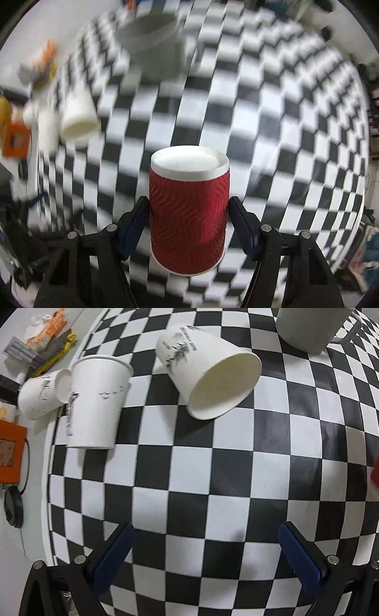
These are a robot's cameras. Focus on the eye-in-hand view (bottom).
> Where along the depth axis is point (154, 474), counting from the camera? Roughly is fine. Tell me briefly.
The z-distance from the camera to point (154, 474) is 0.17 metres.
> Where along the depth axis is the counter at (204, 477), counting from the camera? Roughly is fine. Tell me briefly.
The z-distance from the camera to the counter at (204, 477) is 0.17 metres.
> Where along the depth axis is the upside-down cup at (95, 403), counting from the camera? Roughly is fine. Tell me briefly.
The z-distance from the camera to the upside-down cup at (95, 403) is 0.14 metres.
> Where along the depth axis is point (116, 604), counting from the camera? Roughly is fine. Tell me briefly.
The z-distance from the camera to point (116, 604) is 0.17 metres.
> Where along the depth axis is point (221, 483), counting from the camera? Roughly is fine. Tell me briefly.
The z-distance from the camera to point (221, 483) is 0.16 metres.
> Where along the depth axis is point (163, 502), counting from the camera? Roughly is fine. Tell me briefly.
The z-distance from the camera to point (163, 502) is 0.17 metres.
